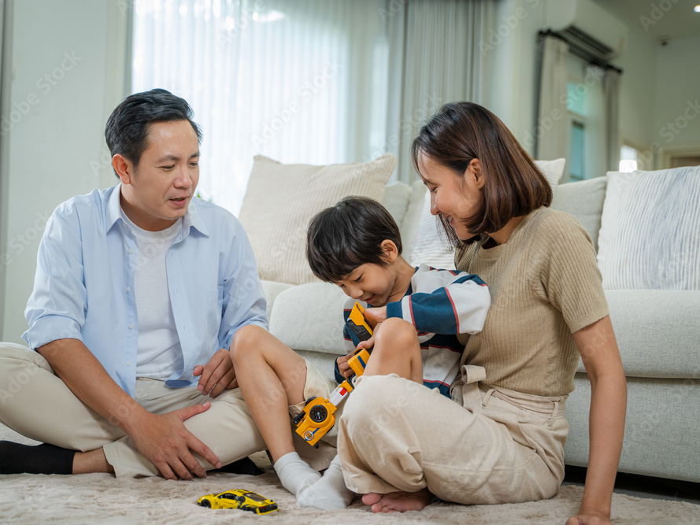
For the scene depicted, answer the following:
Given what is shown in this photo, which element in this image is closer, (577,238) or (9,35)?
(577,238)

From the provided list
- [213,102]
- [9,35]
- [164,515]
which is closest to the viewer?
[164,515]

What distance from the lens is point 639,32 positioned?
6.28 m

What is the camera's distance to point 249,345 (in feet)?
4.25

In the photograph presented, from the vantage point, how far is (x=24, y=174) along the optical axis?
2.80 m

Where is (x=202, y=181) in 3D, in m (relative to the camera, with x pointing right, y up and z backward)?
(-0.78, 0.43, -3.38)

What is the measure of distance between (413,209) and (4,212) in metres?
1.71

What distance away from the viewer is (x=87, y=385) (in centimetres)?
125

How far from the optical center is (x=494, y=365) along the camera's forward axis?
3.77 feet

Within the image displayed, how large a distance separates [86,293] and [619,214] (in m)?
1.55

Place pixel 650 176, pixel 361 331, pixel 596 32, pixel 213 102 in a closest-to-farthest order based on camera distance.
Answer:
pixel 361 331 → pixel 650 176 → pixel 213 102 → pixel 596 32

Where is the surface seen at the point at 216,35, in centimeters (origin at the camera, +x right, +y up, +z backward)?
(-73, 124, -347)

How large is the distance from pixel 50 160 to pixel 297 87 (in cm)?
160

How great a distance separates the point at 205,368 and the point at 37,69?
2102mm

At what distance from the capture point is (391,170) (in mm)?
2453

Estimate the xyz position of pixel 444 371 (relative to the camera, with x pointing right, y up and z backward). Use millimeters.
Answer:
(183, -211, -1240)

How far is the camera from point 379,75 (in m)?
4.46

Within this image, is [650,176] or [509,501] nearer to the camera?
[509,501]

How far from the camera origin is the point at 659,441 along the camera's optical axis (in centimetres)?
139

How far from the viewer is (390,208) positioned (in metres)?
2.56

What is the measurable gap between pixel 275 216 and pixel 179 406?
1.14 meters

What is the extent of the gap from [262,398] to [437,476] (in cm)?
40

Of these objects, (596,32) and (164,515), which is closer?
(164,515)
